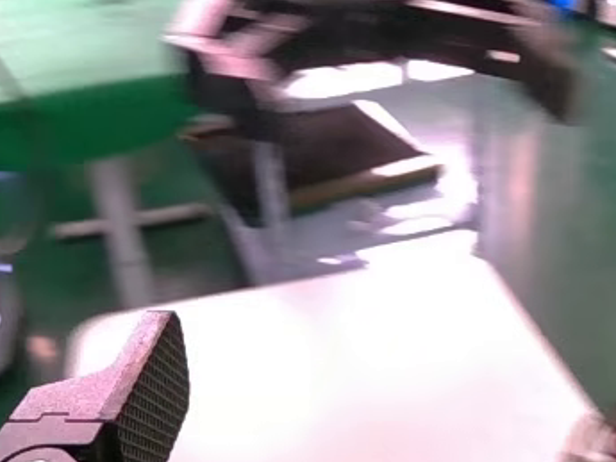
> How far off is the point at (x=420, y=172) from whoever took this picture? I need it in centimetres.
182.4 cm.
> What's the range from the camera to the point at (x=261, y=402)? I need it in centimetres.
89.2 cm.
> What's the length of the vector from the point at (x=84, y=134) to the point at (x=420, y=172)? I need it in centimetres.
79.0 cm.
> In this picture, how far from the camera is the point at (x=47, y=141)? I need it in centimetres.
134.5 cm.
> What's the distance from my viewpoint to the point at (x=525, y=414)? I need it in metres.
0.824 m.
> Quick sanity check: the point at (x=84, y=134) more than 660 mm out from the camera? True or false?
True.
